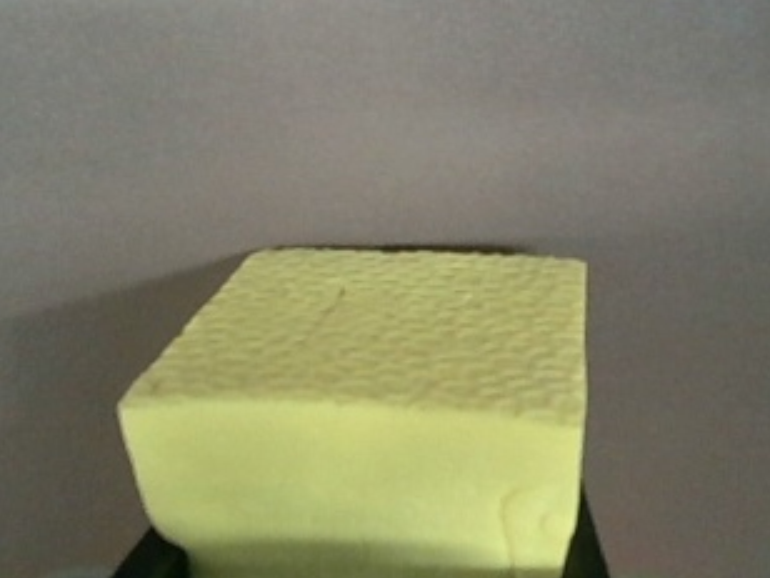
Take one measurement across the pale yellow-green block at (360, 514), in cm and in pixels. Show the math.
Actual span ~ 5.4 cm
Opposite edges: (148, 514), (573, 514)
Span in the image = 573 - 148 = 425 px
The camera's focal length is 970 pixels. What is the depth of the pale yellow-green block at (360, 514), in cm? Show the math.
Depth = focal length * actual span / span in the image = 970 * 5.4 / 425 = 12.3 cm
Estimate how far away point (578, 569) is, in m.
0.128
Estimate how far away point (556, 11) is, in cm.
17.5
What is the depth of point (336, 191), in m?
0.177
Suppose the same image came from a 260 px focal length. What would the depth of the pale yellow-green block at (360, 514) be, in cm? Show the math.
Depth = focal length * actual span / span in the image = 260 * 5.4 / 425 = 3.3 cm
